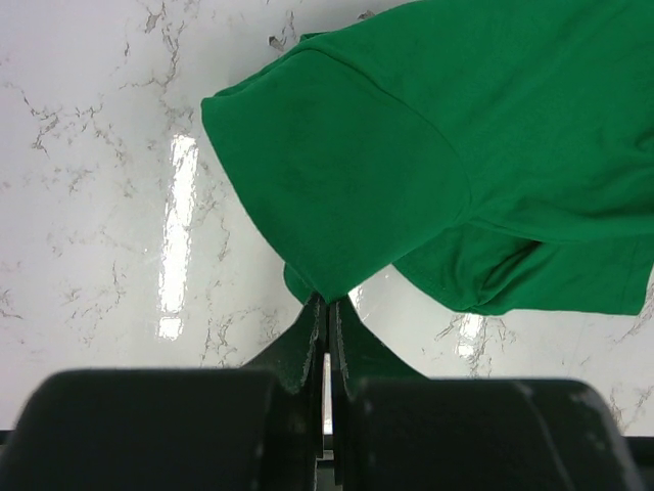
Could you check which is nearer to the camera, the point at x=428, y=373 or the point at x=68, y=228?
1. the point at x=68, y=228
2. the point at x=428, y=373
1.
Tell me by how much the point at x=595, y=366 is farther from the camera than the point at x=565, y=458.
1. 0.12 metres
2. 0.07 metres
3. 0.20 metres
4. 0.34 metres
4.
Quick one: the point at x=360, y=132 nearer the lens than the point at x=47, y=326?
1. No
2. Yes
2.
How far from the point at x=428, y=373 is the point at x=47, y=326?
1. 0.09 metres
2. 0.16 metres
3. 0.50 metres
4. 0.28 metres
4.
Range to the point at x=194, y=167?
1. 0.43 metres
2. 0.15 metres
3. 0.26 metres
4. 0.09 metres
3.
